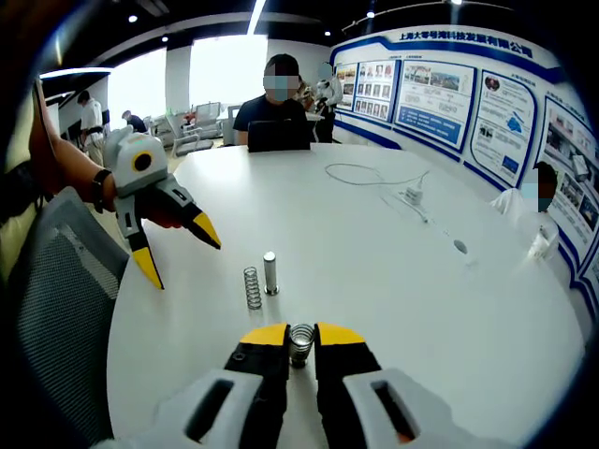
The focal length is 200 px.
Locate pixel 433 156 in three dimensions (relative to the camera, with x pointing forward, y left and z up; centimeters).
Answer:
(186.0, -157.0, 89.8)

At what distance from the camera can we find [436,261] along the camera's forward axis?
10.73 inches

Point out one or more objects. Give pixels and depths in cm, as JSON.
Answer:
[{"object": "spring", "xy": [299, 343], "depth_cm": 11.0}]

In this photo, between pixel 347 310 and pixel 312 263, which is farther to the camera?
pixel 312 263

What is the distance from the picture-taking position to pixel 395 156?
79.5cm

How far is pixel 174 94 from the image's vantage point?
2805 millimetres

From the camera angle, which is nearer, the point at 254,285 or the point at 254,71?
the point at 254,285

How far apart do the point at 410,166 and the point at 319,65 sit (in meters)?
4.428

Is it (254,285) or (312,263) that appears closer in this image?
(254,285)

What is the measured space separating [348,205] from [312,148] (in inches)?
16.97

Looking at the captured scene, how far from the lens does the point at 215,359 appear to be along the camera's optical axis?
145 millimetres

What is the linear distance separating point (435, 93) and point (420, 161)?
171.4 centimetres

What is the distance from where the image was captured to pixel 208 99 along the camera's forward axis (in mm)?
3191

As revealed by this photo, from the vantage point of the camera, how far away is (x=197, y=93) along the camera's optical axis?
9.881ft

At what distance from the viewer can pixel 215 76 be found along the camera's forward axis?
9.538 feet

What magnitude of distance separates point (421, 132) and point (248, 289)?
266.3 cm

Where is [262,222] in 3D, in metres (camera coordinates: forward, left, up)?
(0.320, 0.066, 0.015)

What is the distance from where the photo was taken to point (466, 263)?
27.2 cm
